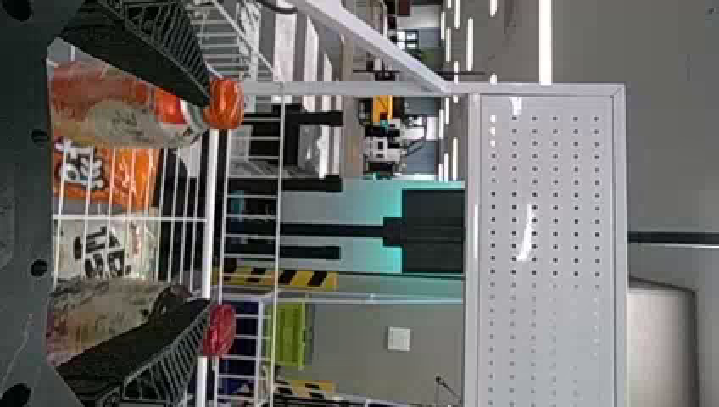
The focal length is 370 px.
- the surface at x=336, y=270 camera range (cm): 220.1
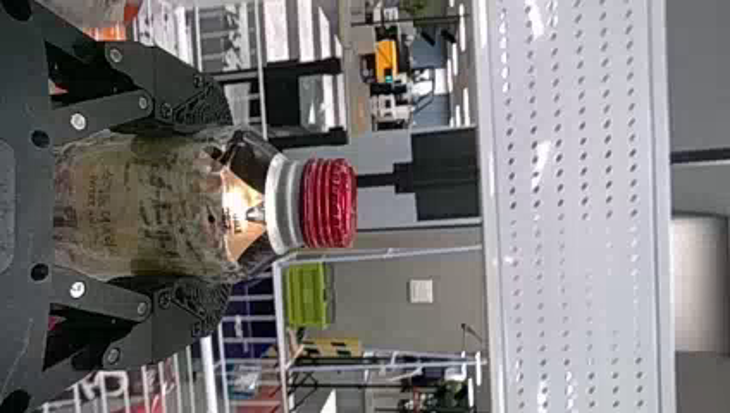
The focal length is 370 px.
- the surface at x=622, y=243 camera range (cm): 39.3
